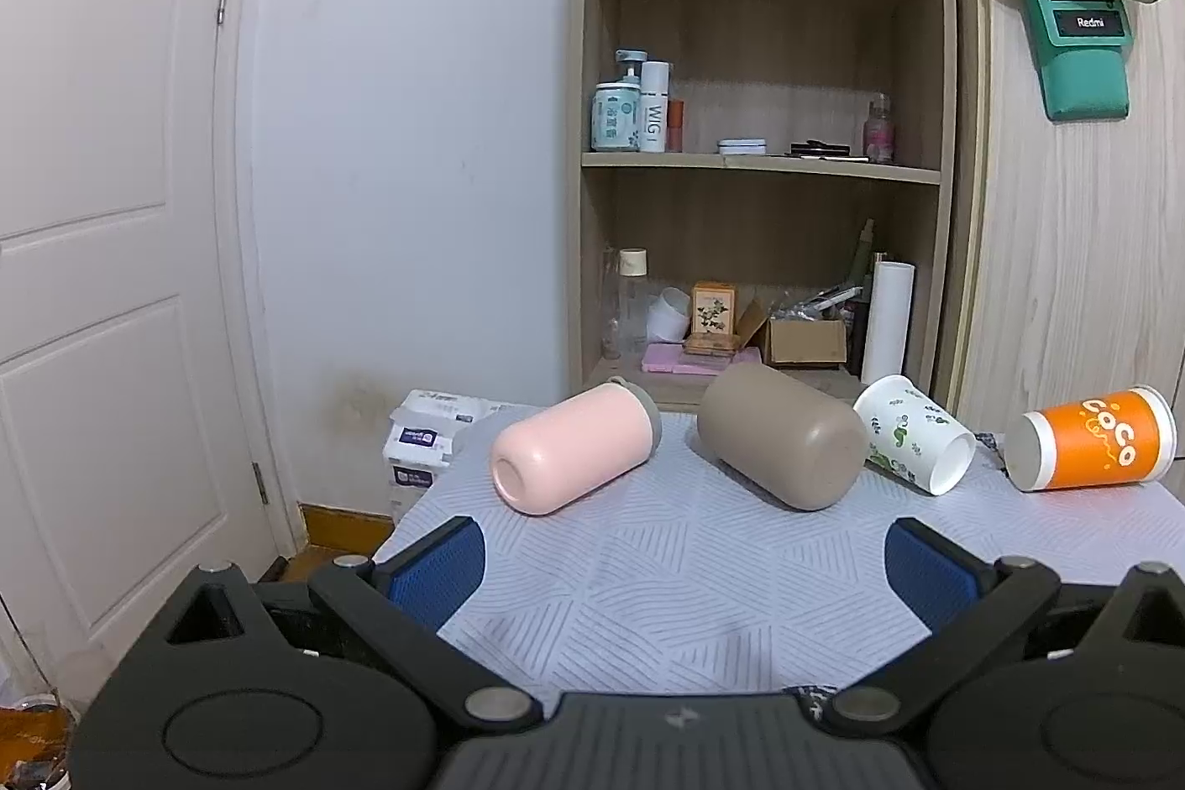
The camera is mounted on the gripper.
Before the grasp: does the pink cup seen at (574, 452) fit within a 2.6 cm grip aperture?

no

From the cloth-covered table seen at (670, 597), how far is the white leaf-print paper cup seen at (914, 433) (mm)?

207 mm

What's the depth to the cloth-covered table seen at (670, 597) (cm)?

30.4 cm

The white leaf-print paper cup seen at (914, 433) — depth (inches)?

15.9 in

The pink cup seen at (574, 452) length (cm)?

12.1 cm

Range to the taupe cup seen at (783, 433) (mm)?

374 mm

